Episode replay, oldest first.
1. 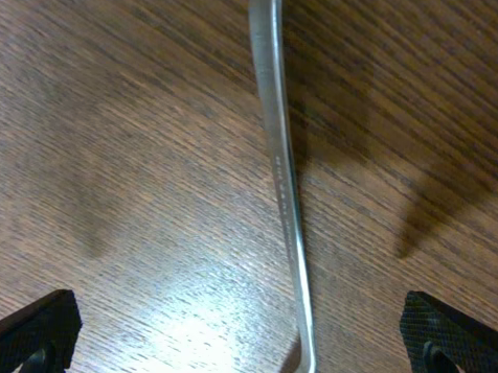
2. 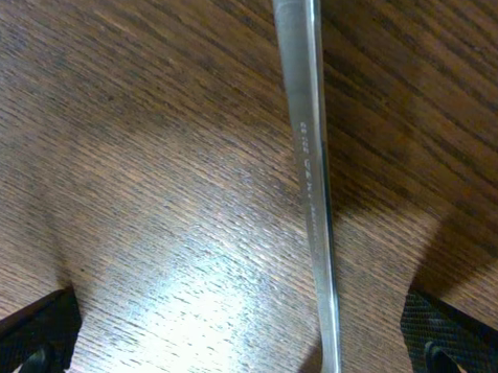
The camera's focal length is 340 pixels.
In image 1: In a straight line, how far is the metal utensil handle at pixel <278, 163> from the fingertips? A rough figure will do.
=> 4 cm
